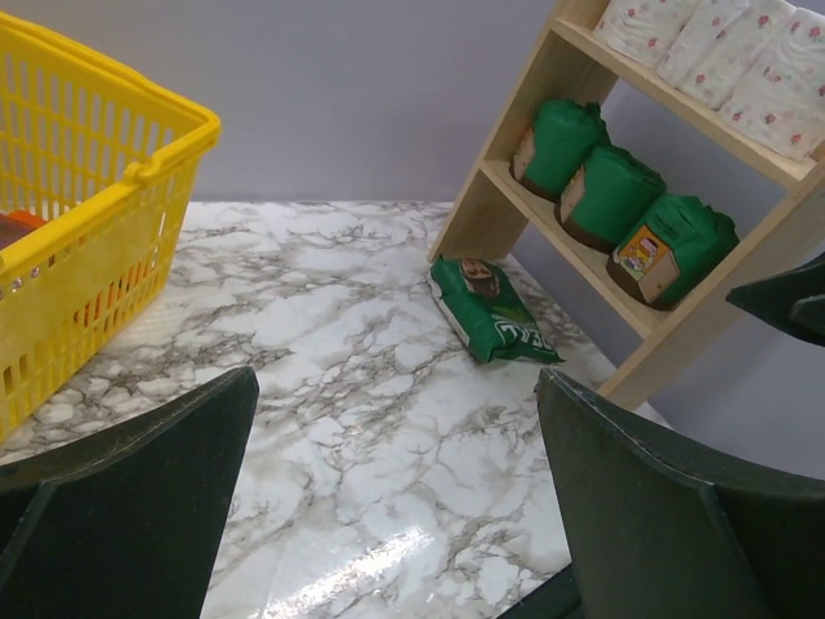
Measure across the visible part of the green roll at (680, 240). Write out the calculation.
Actual size ≈ 13.3 cm
Endpoints: (634, 296), (710, 206)
Apparent size = √((710 − 634)² + (296 − 206)²) = 118 px
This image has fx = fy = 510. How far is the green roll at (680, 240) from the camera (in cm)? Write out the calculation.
Distance from the camera = focal length × actual size / apparent size = 510 × 13.3 / 118 = 57.5 cm
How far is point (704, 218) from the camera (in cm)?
57.4
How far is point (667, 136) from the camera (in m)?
0.851
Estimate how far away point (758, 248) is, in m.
0.508
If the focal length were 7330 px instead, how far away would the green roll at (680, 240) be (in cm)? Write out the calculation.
Distance from the camera = focal length × actual size / apparent size = 7330 × 13.3 / 118 = 826.2 cm
